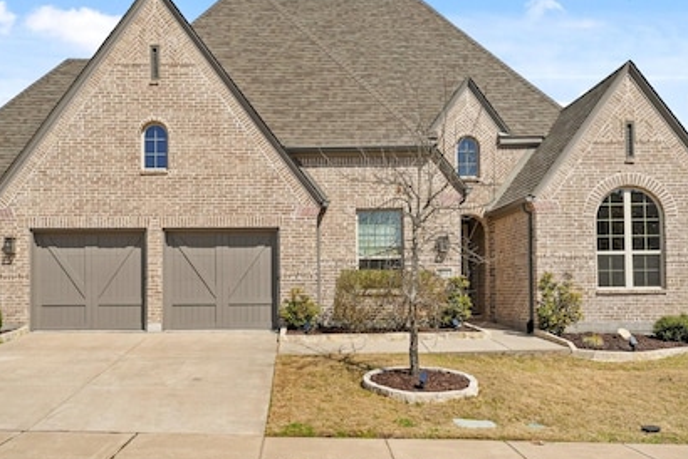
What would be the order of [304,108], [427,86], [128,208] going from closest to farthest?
[128,208] → [304,108] → [427,86]

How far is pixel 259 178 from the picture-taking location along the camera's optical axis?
1516cm

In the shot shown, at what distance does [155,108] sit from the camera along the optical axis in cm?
1513

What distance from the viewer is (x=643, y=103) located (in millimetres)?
16253

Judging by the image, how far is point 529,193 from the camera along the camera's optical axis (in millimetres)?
15857

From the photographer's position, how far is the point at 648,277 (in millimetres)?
16002

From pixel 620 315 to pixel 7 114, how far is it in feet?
64.7

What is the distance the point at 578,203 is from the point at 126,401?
1256 cm

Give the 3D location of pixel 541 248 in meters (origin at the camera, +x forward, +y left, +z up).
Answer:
(15.61, -5.22, -0.55)

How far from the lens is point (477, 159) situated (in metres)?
20.2

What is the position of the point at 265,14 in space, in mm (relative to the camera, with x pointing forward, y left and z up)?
(20902, 2841, 7676)

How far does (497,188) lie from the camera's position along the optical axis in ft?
64.7

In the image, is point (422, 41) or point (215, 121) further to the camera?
point (422, 41)

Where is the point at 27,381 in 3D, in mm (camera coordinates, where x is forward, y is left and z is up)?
(9632, 5673, -2712)

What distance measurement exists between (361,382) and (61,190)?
994cm

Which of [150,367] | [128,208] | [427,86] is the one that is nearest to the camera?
[150,367]

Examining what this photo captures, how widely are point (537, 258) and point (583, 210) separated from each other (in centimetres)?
182

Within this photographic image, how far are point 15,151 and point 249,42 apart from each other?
8368mm

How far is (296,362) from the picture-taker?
1127 centimetres

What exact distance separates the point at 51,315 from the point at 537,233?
13197 millimetres

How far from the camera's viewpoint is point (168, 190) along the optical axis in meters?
14.9

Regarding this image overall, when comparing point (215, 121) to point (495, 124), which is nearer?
point (215, 121)

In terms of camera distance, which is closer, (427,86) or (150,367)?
(150,367)
